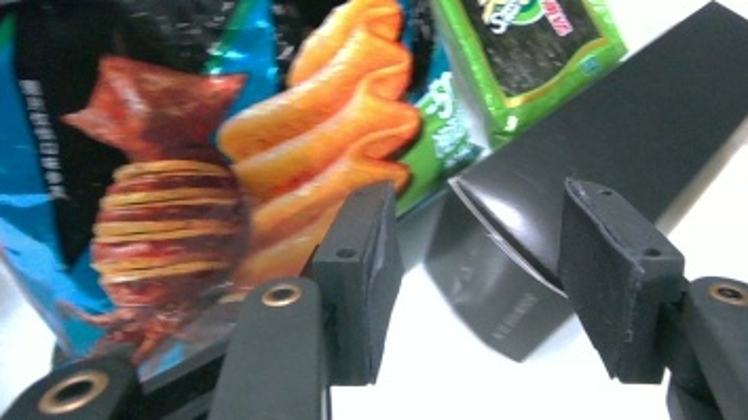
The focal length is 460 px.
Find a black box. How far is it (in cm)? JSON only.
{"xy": [632, 138], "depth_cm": 15.0}
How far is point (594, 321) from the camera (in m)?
0.084
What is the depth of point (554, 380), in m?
0.159
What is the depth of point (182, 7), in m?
0.080
